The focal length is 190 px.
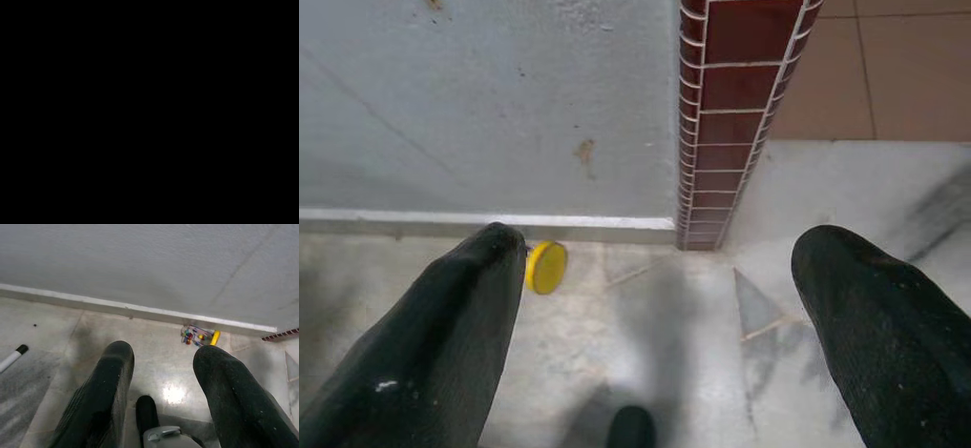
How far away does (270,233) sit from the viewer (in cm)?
26.6

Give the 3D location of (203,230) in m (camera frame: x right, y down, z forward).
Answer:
(0.077, -0.157, 0.280)

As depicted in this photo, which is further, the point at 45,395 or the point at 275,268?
the point at 45,395

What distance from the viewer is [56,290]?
1.963 ft

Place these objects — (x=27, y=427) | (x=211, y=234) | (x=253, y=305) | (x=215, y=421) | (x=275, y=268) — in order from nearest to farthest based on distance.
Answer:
1. (x=215, y=421)
2. (x=211, y=234)
3. (x=275, y=268)
4. (x=253, y=305)
5. (x=27, y=427)

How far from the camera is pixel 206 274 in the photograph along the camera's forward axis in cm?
38.6

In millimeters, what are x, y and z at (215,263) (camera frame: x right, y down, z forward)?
(117, -135, 347)

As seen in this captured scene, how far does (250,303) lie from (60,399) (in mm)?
651

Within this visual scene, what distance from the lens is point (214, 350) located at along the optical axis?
92mm

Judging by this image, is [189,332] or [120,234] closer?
[120,234]

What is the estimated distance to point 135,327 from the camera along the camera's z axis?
0.694 m

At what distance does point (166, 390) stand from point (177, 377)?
0.201 ft

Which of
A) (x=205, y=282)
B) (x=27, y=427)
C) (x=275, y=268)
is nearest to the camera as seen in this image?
(x=275, y=268)

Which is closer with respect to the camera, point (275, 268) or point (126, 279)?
point (275, 268)

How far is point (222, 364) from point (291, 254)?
324mm

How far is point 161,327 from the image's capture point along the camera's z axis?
0.699 meters

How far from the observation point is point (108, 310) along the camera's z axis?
67.3cm

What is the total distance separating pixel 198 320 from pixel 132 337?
239 millimetres

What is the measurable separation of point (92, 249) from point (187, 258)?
181 millimetres

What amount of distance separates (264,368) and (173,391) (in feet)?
1.143

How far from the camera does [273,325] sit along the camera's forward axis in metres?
0.607

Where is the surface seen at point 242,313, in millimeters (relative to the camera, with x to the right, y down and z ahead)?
(263, -66, 549)

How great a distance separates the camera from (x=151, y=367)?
672 millimetres
